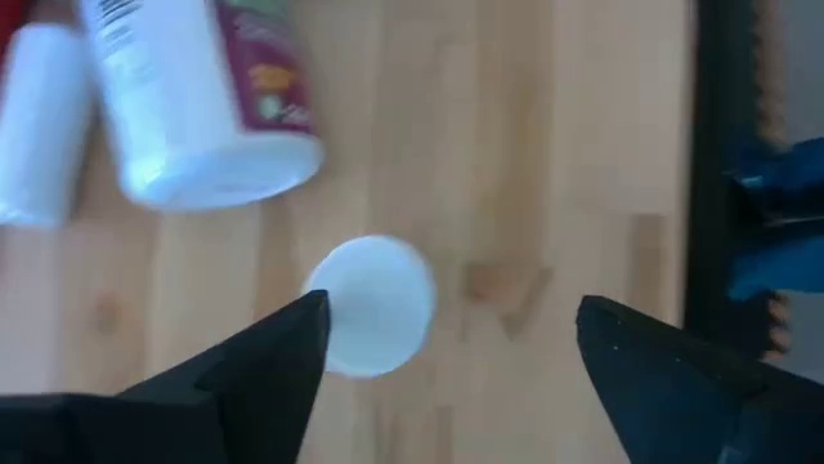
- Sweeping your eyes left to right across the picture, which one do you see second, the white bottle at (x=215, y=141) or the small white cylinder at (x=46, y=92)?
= the white bottle
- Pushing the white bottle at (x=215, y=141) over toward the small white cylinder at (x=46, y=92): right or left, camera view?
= left
